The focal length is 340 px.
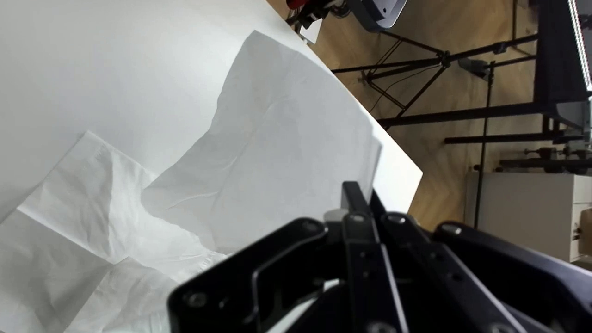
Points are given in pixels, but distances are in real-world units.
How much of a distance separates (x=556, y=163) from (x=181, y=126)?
3043 mm

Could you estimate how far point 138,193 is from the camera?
370 millimetres

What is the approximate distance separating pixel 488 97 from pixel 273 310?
113.01 inches

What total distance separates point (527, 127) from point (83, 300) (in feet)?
10.901

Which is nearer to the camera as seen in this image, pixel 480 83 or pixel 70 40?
pixel 70 40

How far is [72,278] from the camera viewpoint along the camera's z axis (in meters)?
0.330

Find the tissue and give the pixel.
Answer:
[287,133]

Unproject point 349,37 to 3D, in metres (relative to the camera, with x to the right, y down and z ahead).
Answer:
(0.247, -0.625, 1.622)

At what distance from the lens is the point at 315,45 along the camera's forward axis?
1.499 metres

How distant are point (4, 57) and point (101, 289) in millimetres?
234

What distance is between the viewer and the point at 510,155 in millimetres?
2807

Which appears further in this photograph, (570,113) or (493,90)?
(493,90)

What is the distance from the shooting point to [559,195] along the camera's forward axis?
1.927 m

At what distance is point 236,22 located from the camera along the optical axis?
439mm

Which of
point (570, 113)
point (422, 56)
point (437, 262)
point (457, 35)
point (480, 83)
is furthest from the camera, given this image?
point (480, 83)

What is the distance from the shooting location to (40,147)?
0.320 metres

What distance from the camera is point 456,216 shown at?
2.359 meters

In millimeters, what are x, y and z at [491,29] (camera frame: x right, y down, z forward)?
(1432, -1026, 2505)
